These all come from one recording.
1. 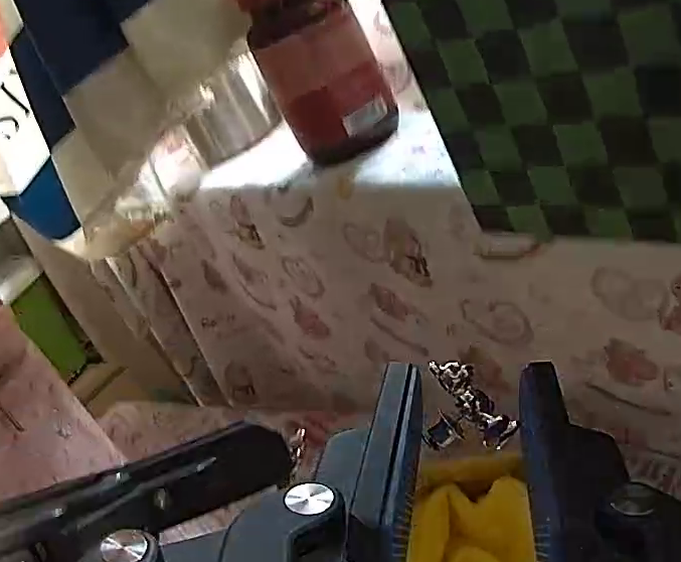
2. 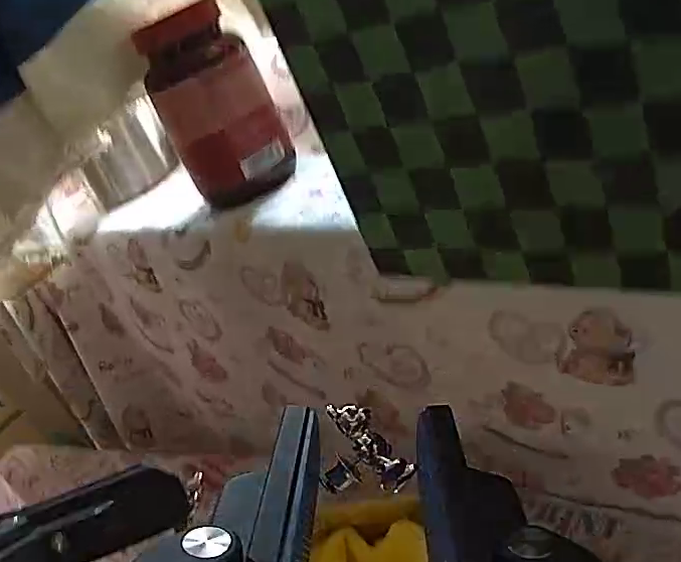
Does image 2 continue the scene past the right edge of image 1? Yes.
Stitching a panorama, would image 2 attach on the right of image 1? Yes.
